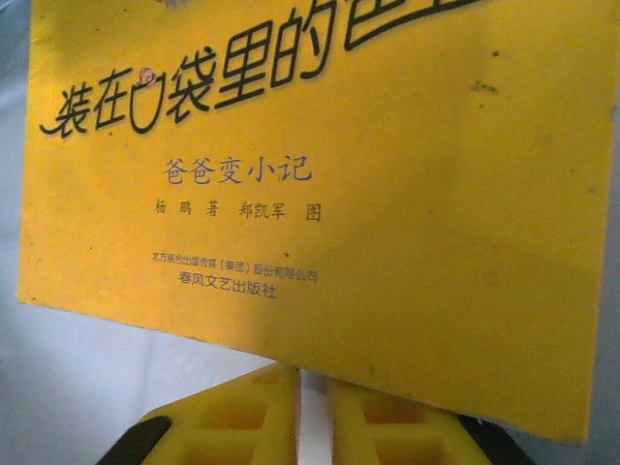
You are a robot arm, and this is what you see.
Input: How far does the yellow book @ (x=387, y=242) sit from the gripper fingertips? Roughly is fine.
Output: 0.04 m away.
